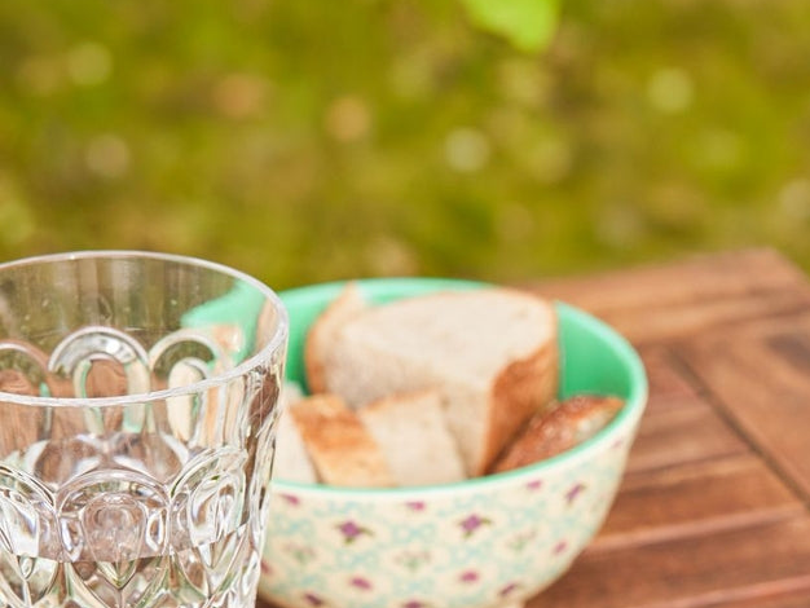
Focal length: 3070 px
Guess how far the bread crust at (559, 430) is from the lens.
100.6 cm
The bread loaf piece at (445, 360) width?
8.5 cm
